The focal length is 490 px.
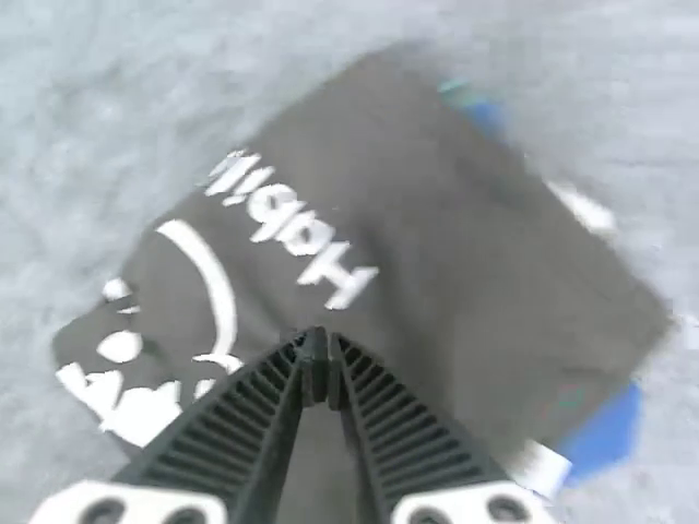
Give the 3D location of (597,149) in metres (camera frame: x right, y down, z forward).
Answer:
(0.124, -0.059, 0.259)

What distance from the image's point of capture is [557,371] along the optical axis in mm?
179

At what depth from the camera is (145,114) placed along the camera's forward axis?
208 millimetres

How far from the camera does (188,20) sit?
0.21m

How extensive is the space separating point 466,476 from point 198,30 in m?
0.20

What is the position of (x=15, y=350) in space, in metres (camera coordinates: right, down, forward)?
(-0.145, 0.037, 0.208)

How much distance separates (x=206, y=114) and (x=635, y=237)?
0.23 metres

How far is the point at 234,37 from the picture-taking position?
0.694 ft

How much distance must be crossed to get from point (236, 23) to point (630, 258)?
23.3 cm

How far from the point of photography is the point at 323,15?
0.716 feet

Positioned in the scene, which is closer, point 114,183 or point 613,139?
point 114,183

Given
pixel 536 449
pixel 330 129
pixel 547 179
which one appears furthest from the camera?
pixel 547 179

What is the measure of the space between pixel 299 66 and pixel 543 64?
0.12 meters

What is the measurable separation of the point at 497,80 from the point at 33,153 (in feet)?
0.69

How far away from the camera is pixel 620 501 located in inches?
11.39

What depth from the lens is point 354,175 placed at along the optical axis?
7.76 inches

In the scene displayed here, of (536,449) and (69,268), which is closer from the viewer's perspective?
(536,449)

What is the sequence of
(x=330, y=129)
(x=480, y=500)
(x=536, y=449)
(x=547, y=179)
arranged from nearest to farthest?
(x=480, y=500) < (x=536, y=449) < (x=330, y=129) < (x=547, y=179)

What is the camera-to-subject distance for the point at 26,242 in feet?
0.67

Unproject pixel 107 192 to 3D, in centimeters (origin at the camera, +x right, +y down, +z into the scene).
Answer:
(-10.7, -3.0, 20.9)

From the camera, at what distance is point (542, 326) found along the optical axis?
0.18 m

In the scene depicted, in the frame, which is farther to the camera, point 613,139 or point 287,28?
point 613,139

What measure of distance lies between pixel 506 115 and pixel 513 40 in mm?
35
